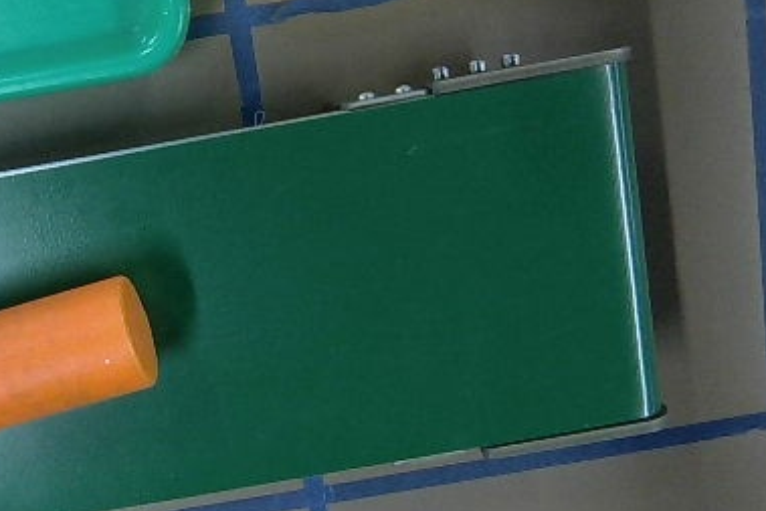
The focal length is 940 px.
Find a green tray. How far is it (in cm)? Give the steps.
Position in the image: (395, 281)
Opposite edges: (83, 162), (142, 501)
Size in the image = √((142 - 83)² + (501 - 162)²) = 344 px
Actual size ≈ 14.5 cm
Distance = focal length · actual size / size in the image = 940 · 14.5 / 344 = 39.6 cm
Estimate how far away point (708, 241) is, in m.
0.45
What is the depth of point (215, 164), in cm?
37.3
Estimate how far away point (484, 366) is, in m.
0.39
